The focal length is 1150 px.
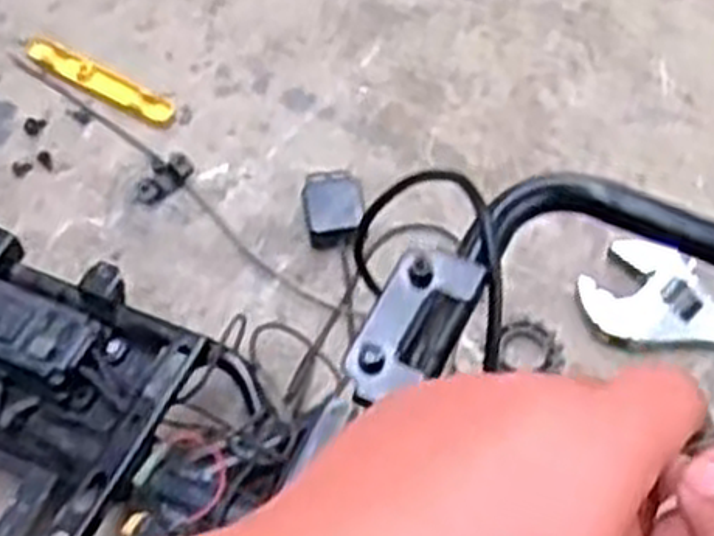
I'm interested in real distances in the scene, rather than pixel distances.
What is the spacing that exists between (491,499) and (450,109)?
0.791 meters

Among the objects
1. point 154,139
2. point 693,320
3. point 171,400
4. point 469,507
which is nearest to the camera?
point 469,507

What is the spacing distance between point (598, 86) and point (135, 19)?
0.426m

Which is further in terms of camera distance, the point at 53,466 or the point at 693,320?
the point at 693,320

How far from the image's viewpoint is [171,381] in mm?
813

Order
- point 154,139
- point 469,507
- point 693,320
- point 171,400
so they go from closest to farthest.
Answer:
point 469,507
point 171,400
point 693,320
point 154,139

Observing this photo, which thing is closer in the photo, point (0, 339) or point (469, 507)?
point (469, 507)

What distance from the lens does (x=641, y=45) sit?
41.74 inches

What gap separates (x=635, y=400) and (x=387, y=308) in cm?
16.1

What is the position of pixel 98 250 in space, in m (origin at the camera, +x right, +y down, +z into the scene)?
(-0.206, -0.014, 0.944)

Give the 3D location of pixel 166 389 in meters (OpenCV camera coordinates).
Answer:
(-0.131, 0.084, 0.810)

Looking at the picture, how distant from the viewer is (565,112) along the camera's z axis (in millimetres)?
1021

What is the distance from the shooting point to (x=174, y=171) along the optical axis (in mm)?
980

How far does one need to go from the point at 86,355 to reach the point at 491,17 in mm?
500

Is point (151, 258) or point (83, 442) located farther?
point (151, 258)

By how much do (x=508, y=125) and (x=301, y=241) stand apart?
0.714 ft

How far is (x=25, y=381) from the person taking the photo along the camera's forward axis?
83.8cm

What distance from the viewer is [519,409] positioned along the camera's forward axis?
0.281 metres

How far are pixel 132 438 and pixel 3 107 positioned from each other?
0.370 m

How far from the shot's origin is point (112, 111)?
101.7cm

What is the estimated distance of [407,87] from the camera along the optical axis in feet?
3.418

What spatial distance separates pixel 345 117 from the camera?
3.355 ft

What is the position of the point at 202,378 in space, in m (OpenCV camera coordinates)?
(-0.108, 0.078, 0.826)
